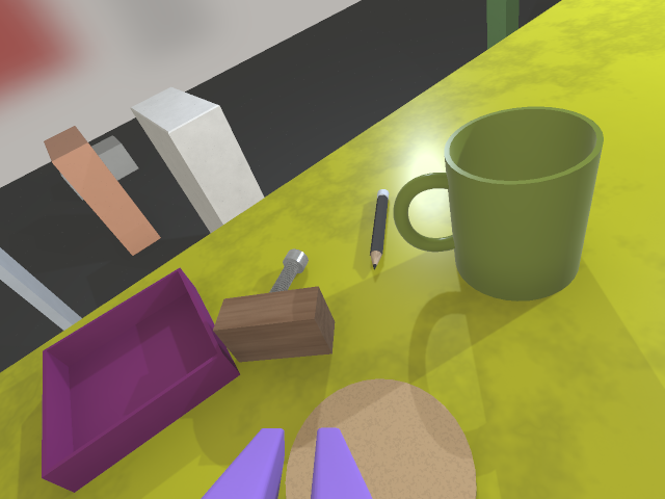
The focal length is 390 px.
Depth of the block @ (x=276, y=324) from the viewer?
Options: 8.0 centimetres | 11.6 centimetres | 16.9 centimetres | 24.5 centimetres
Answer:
24.5 centimetres
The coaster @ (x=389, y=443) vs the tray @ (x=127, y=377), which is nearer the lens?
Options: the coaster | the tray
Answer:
the coaster
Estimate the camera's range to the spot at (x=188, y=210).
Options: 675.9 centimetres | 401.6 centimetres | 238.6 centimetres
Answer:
238.6 centimetres
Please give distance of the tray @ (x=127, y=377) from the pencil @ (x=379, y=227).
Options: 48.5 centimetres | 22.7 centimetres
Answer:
22.7 centimetres
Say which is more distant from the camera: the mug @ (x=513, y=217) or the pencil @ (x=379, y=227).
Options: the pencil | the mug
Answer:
the pencil
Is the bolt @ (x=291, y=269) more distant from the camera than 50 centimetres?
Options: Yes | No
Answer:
No
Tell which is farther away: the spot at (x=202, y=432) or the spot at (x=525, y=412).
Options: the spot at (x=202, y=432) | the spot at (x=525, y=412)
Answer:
the spot at (x=202, y=432)
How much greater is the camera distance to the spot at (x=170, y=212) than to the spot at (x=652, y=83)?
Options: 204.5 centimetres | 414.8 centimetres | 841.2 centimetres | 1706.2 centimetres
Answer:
204.5 centimetres
